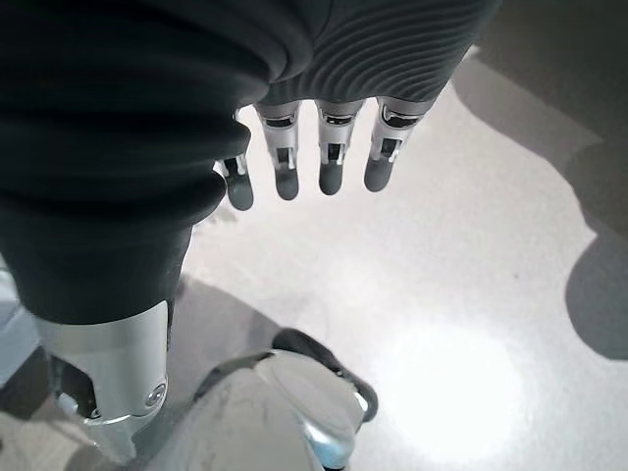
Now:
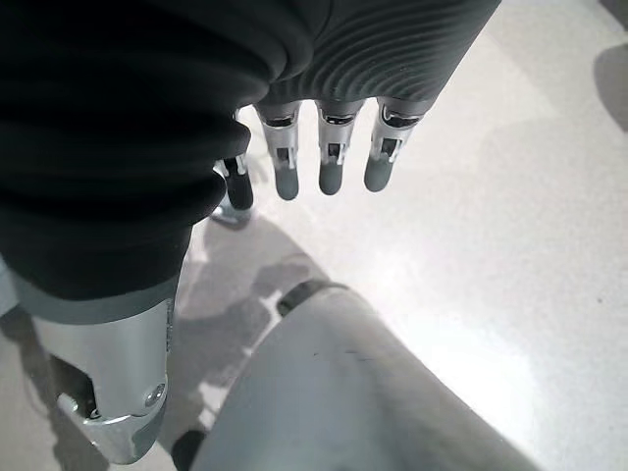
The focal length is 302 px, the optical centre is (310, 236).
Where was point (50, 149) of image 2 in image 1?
on the gripper
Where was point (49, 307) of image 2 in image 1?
on the gripper
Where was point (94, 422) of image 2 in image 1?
on the gripper
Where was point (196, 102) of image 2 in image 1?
on the gripper
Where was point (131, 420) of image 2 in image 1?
on the gripper
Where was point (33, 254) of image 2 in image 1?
on the gripper
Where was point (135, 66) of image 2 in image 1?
on the gripper
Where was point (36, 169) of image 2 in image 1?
on the gripper
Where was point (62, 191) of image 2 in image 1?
on the gripper
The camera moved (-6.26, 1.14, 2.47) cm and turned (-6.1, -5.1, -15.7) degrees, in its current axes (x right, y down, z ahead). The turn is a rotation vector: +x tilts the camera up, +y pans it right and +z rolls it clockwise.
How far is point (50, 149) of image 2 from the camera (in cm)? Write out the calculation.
Match in image 1: it moves with the camera, so can't triangulate
Depth by eye ≈ 3.8 cm
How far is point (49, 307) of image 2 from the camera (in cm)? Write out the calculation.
Match in image 1: it moves with the camera, so can't triangulate
Depth by eye ≈ 5.0 cm
